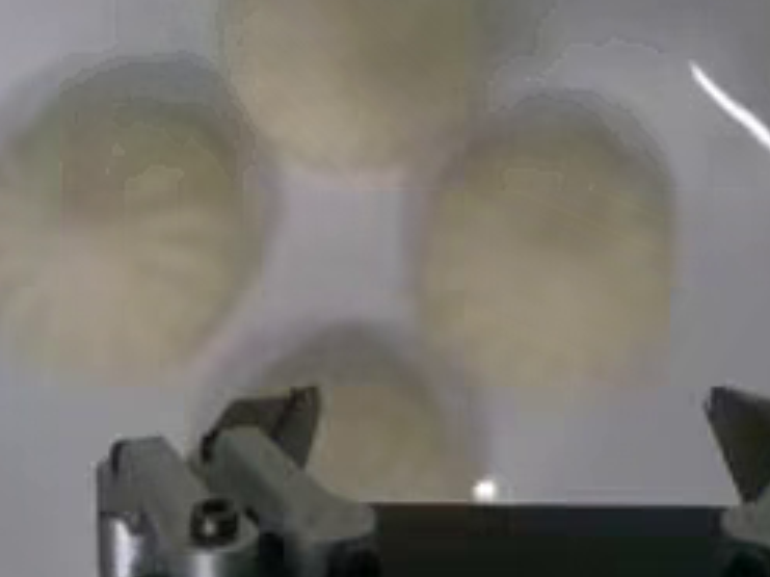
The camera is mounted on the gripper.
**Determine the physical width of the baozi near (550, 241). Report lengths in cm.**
About 7.7 cm.

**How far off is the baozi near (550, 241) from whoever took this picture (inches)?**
12.1 in from the camera.

